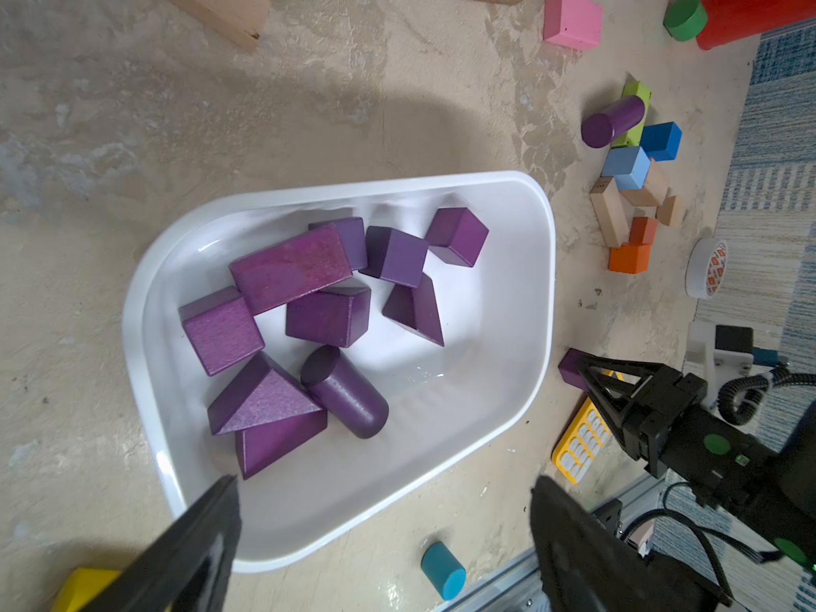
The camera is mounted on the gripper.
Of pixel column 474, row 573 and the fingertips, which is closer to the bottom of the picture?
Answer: Pixel column 474, row 573
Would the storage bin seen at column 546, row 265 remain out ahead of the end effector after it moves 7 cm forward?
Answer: Yes
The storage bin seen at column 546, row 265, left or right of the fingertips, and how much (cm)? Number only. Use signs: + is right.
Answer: 11
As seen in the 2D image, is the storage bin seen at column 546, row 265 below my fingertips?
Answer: No
